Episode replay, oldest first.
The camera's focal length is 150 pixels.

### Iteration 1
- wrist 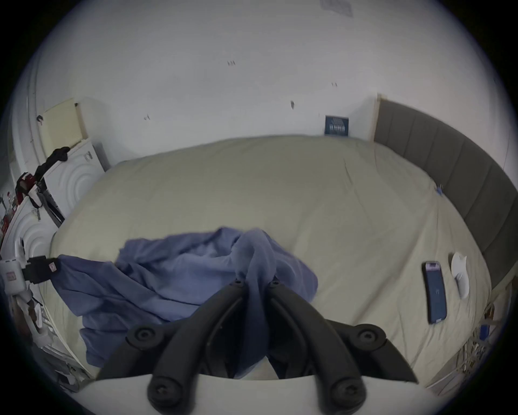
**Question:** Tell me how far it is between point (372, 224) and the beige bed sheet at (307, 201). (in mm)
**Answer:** 174 mm

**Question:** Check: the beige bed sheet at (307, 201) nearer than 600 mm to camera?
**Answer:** Yes

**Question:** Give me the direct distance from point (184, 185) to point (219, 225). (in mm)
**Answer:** 243 mm


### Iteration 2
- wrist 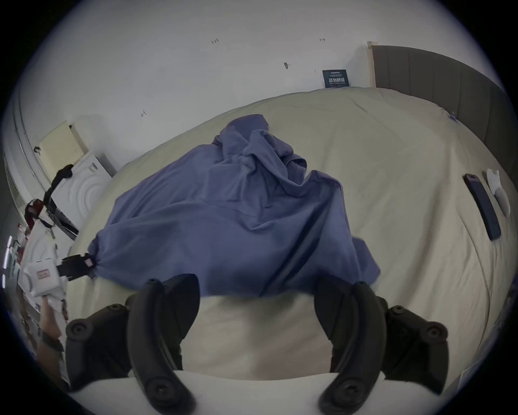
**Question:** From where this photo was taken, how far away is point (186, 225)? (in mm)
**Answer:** 229 mm

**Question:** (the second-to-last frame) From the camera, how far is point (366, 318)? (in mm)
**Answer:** 166 mm

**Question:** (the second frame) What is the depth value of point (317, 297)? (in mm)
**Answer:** 111 mm

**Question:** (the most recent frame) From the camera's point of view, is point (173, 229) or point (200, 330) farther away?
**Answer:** Point (173, 229)

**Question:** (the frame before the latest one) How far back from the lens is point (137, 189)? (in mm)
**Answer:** 503 mm

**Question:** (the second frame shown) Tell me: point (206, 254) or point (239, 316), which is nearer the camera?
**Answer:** Point (239, 316)

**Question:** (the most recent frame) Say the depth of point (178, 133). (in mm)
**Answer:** 885 mm

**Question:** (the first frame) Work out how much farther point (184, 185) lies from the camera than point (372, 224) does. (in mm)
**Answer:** 177 mm

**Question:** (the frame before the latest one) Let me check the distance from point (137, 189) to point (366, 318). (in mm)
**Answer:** 806 mm

